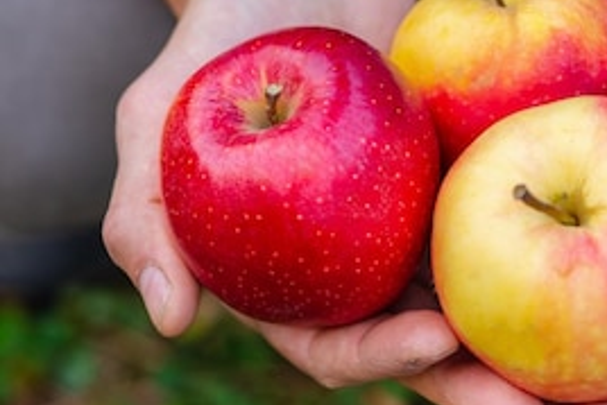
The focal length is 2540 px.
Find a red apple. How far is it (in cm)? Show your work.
Pixel: (576, 247)
Edges: (553, 401), (599, 98)
Size in the image = √((599 - 553)² + (401 - 98)²) = 306 px
True size ≈ 7.6 cm
Distance = focal length · true size / size in the image = 2540 · 7.6 / 306 = 63.1 cm
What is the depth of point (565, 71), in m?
0.673
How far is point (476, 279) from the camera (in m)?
0.627
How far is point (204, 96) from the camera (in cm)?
64.8
